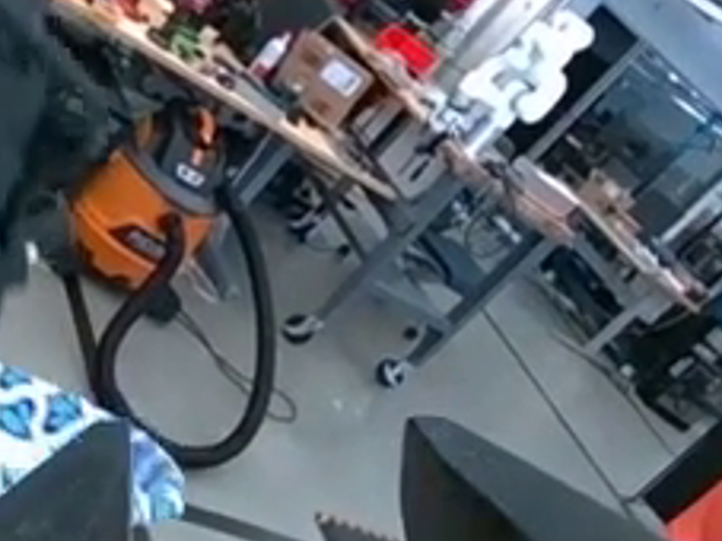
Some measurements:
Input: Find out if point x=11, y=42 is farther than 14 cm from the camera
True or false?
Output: True
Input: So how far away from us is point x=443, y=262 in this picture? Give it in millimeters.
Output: About 4940 mm
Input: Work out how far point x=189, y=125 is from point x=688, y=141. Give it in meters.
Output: About 3.634 m
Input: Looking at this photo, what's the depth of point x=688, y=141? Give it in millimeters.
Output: About 6104 mm
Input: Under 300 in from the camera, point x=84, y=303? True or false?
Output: True
